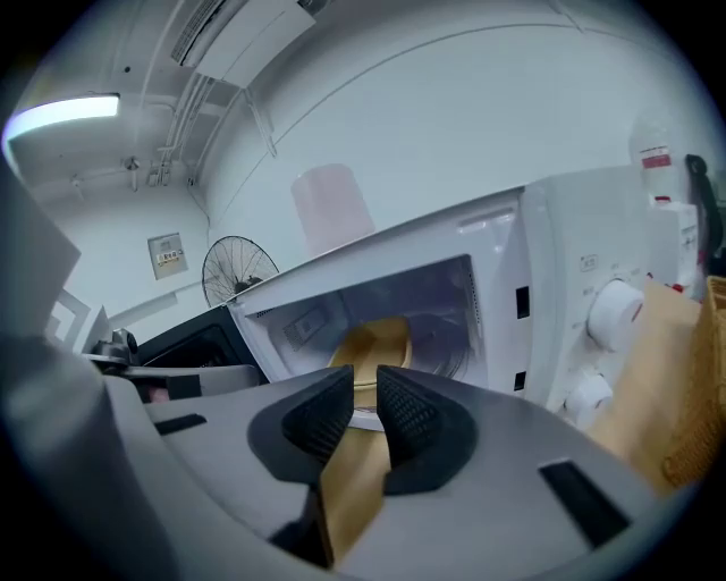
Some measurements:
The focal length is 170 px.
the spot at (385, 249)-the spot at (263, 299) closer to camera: The spot at (385, 249).
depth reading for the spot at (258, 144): 1.21 m.
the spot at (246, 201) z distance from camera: 1.41 m.
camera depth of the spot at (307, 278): 0.15 m.
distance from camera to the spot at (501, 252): 0.09 m.
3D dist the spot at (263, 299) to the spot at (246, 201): 1.84 m.
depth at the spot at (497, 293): 0.10 m.
